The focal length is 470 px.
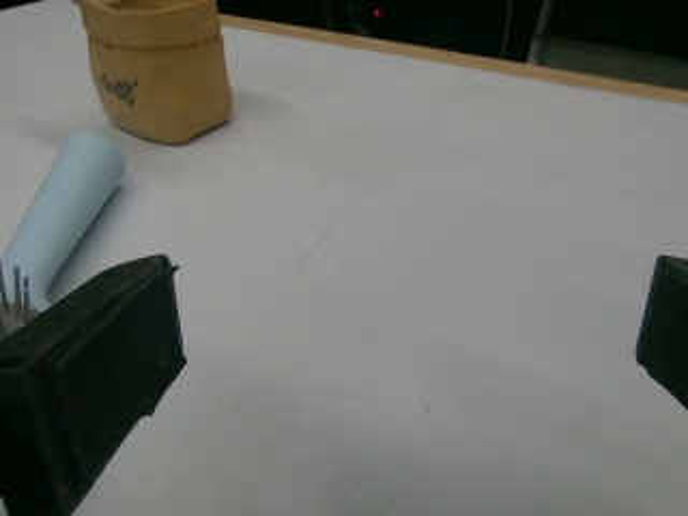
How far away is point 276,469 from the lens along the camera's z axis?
14.1 centimetres

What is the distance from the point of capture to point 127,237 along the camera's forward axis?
8.85 inches

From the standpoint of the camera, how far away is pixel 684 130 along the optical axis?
0.312 metres

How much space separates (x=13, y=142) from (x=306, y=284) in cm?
22.4

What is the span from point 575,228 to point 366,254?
0.107 meters

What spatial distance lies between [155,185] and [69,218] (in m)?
0.057

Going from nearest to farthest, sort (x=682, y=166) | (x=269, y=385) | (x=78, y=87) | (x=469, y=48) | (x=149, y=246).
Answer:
(x=269, y=385)
(x=149, y=246)
(x=682, y=166)
(x=78, y=87)
(x=469, y=48)

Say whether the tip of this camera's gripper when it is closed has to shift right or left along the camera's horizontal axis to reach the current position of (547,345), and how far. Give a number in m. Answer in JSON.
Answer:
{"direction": "right", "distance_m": 0.063}

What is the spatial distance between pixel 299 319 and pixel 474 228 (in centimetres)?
10.0

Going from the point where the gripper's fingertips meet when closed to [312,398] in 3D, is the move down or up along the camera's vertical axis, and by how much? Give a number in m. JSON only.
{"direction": "down", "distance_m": 0.041}

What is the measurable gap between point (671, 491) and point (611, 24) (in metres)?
1.636

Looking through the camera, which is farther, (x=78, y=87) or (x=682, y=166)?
(x=78, y=87)

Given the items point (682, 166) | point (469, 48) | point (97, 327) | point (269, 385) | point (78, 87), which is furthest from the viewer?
point (469, 48)

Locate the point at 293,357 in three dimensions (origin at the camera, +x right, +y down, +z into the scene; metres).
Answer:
(-0.018, 0.036, 0.171)

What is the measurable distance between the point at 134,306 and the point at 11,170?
10.03 inches

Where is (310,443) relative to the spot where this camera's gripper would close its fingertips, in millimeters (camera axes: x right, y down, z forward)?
(-25, 52, 35)

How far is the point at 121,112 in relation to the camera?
0.955 feet

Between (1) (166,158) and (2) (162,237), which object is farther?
(1) (166,158)

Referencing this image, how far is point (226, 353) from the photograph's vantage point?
173mm

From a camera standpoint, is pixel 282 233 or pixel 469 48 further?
pixel 469 48

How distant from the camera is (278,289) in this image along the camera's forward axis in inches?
7.78

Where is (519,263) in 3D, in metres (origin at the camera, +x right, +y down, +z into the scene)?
(0.080, 0.002, 0.209)

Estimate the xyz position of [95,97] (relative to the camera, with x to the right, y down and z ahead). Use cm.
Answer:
(-17.9, -11.6, 34.7)

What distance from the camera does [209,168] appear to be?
272 mm

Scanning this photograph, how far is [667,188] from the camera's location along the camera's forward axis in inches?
10.07

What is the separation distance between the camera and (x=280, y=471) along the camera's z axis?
140mm

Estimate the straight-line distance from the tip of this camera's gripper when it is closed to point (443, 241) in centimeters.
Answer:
11.4
